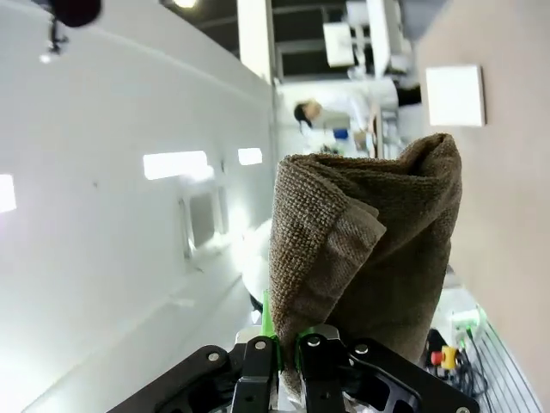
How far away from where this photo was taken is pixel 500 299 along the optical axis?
407 mm

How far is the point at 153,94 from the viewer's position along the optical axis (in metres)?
2.373

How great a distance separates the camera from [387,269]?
0.126m

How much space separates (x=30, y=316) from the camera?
1224mm

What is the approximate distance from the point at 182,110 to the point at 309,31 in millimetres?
3178

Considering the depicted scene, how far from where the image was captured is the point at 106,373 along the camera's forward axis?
168.8 cm

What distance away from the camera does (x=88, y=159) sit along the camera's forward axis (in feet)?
5.690

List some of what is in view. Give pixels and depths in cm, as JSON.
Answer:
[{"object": "cloth", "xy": [369, 249], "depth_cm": 10.2}]

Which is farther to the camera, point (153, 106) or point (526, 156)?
point (153, 106)

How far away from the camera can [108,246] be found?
1889 mm

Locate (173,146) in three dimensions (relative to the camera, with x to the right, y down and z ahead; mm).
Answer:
(-909, -591, 2665)

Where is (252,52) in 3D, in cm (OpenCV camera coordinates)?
(-37.2, -260.5, 466.2)

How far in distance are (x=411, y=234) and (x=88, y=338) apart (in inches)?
81.39

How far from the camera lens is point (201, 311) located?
9.879 feet

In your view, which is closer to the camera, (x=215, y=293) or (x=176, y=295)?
(x=176, y=295)

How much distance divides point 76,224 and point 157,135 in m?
1.104

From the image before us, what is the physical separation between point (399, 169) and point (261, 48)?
205.98 inches

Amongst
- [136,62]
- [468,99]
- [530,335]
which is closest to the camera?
[530,335]
